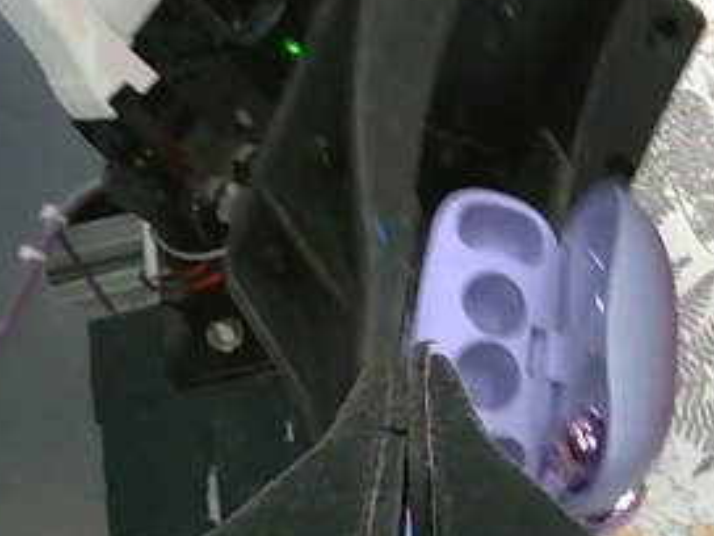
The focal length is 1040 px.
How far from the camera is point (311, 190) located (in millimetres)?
235

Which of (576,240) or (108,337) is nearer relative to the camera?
(576,240)

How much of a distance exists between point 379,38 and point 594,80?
0.050 meters

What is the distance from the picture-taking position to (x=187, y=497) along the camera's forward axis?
1.760 feet

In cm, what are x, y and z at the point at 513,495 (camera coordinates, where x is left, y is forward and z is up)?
(-1.4, 9.2, -2.0)

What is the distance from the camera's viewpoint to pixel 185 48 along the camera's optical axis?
36.3cm

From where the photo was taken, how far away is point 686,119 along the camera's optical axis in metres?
0.610

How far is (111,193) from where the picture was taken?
537 millimetres

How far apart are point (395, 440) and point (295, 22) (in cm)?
25.2

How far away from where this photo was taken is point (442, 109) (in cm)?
24.1

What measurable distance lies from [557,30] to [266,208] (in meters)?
0.079

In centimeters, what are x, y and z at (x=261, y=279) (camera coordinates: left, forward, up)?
(2.2, 24.1, -0.3)

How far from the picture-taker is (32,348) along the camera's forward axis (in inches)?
23.52

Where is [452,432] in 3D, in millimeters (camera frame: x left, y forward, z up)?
(-10, 110, -17)

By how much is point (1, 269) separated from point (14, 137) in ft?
0.327

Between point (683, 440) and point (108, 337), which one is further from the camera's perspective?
point (108, 337)

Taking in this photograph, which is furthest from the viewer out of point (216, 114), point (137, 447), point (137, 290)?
point (137, 290)

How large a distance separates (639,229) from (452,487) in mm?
105

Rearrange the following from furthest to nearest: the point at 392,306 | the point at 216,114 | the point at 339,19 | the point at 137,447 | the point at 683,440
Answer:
1. the point at 137,447
2. the point at 683,440
3. the point at 216,114
4. the point at 339,19
5. the point at 392,306

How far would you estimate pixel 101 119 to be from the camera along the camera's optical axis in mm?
486

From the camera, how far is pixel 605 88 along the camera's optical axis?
0.222 metres

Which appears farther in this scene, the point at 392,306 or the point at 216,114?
the point at 216,114

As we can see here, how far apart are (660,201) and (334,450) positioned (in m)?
0.514
